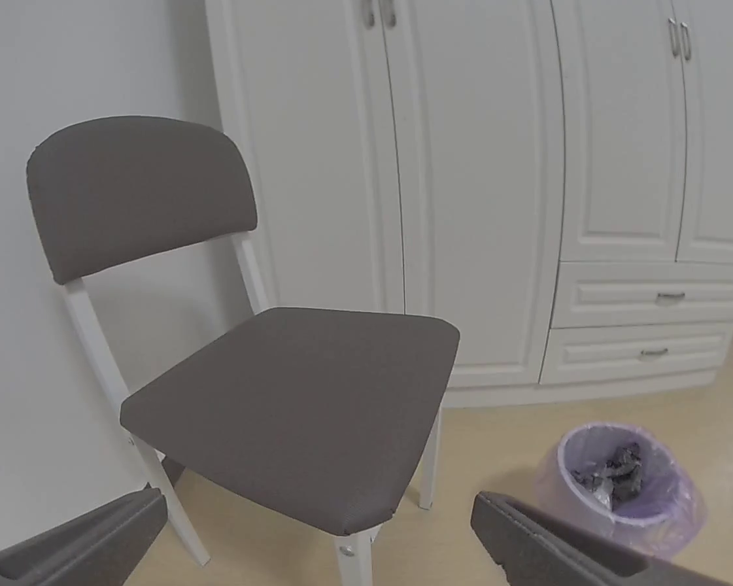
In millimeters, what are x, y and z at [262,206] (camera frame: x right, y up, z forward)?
(-248, 213, 792)

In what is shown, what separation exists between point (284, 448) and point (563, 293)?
0.835 meters

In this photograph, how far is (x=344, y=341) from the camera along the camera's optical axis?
1.575 ft

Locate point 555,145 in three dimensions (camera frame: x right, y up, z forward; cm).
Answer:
(44.6, 34.9, 72.8)

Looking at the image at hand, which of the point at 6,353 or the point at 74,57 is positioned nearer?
the point at 6,353

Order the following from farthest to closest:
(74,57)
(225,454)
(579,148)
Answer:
(579,148)
(74,57)
(225,454)

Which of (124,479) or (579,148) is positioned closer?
(124,479)

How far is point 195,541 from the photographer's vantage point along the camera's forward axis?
0.478m

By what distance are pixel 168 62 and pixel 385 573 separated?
1.404 meters

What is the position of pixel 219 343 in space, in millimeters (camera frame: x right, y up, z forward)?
(-230, -77, 496)

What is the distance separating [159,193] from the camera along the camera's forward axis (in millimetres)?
417

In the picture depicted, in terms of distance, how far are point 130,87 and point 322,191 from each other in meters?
0.575

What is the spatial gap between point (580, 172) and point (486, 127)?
25.8 centimetres

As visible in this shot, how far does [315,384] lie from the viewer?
0.378 m

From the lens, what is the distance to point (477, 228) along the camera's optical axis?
80.0 cm

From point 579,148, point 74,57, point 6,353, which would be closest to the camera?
point 6,353

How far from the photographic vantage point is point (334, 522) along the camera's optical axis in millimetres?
206

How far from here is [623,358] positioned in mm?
906

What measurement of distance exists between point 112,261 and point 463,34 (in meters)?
0.808

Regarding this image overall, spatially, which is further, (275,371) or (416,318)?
(416,318)

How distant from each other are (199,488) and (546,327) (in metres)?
1.007

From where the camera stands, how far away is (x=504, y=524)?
0.226 feet

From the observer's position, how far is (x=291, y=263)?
83.8 cm
